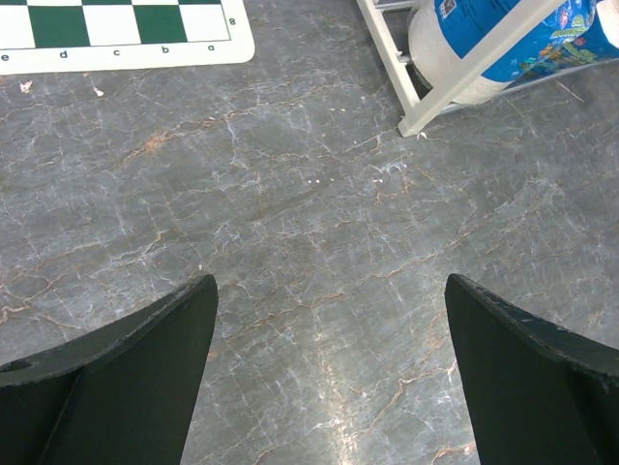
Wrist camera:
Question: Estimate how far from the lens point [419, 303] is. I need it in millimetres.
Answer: 363 mm.

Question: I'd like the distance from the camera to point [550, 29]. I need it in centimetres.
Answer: 29.1 cm.

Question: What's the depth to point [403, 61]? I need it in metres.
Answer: 0.381 m.

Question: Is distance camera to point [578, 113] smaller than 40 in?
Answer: Yes.

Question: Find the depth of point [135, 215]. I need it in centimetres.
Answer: 31.9 cm.

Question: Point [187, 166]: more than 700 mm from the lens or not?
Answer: No.

